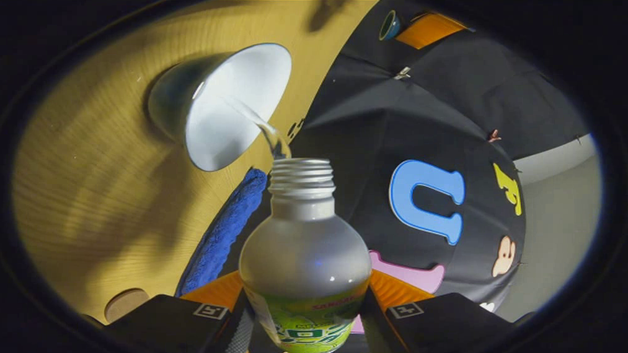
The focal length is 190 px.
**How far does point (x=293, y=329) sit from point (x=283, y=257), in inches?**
2.2 in

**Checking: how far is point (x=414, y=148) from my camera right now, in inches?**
21.6 in

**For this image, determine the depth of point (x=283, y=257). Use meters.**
0.072 m

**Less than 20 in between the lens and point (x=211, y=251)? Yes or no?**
yes

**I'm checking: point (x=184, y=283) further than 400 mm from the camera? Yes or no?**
no

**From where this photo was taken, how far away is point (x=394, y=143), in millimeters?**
567 mm

